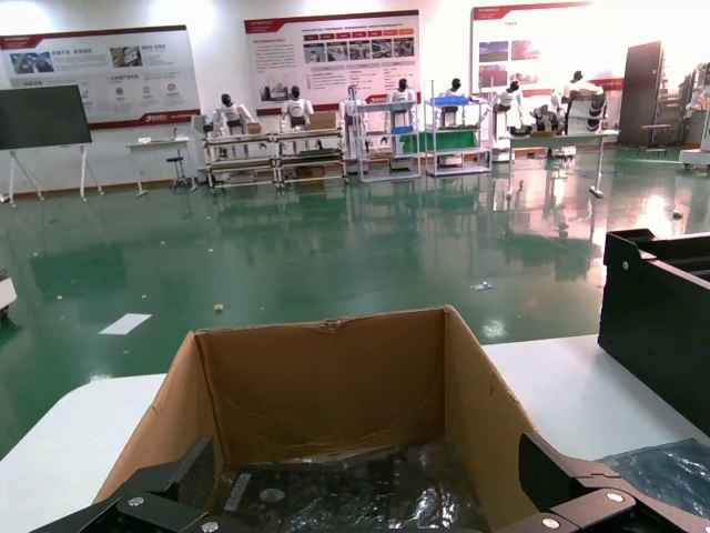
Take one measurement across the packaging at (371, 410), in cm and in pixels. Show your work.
True size ≈ 26.3 cm
Opposite edges: (156, 395), (529, 421)
Size in pixels = √((529 - 156)² + (421 - 395)²) = 374 px
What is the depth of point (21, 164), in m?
6.42
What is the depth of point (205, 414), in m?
0.40
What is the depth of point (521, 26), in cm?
680.5
